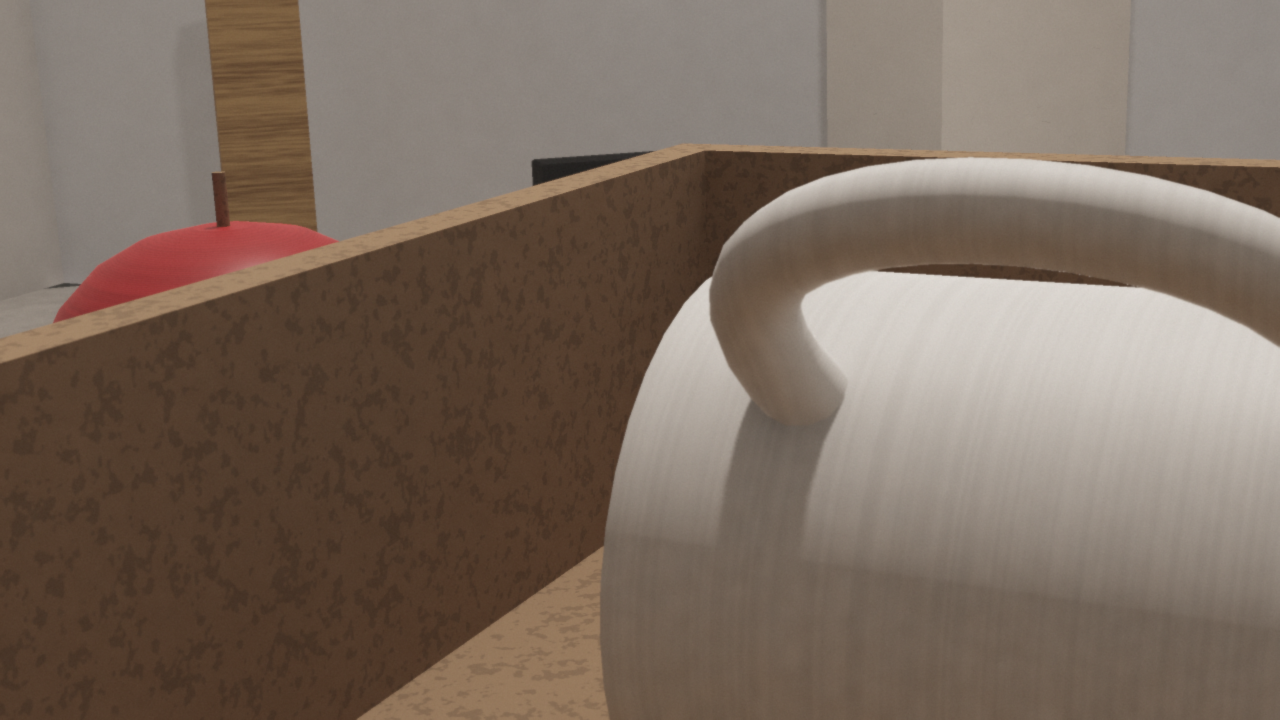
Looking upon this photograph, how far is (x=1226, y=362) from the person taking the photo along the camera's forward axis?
0.573 ft

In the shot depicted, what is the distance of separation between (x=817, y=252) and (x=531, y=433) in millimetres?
147

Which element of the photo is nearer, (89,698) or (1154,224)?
(1154,224)

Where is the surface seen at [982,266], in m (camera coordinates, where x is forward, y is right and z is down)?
(0.334, 0.069, -0.019)

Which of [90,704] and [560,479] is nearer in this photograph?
[90,704]

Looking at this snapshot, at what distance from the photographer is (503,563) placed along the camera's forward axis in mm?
295

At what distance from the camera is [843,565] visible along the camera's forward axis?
0.179 m

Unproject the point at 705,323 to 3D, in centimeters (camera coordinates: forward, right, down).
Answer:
(20.1, 0.8, -0.4)

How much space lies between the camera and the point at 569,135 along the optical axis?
3.797 meters

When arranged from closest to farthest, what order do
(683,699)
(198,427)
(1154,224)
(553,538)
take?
1. (1154,224)
2. (683,699)
3. (198,427)
4. (553,538)

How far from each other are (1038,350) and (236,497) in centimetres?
11.2

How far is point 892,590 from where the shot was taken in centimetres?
17.6

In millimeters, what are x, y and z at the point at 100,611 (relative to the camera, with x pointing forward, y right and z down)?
(208, -68, 32)

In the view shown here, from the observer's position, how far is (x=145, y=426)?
212 mm

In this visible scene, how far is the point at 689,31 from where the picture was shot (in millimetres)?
3623

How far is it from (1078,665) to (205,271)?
0.594 ft

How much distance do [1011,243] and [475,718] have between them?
14.0 centimetres

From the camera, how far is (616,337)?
1.071 ft

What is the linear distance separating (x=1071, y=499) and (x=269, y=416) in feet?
0.380

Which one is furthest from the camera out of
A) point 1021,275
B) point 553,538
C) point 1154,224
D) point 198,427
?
point 1021,275

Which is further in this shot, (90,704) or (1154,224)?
(90,704)

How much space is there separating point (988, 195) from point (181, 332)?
11.4 cm

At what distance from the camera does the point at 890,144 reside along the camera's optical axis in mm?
2832
